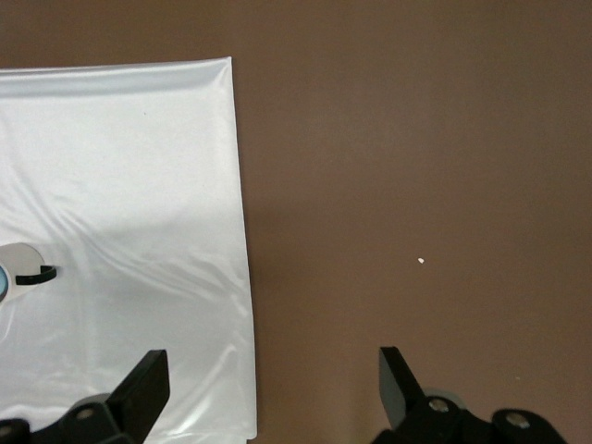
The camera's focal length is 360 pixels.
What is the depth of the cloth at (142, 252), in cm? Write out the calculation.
Actual size ≈ 35.5 cm
Opposite edges: (42, 255), (245, 250)
Size in the image = √((245 - 42)² + (255 - 250)²) = 203 px
Depth = focal length · actual size / size in the image = 360 · 35.5 / 203 = 63.0 cm
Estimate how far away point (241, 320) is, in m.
0.633
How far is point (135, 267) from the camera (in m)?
0.620
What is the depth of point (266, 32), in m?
0.558
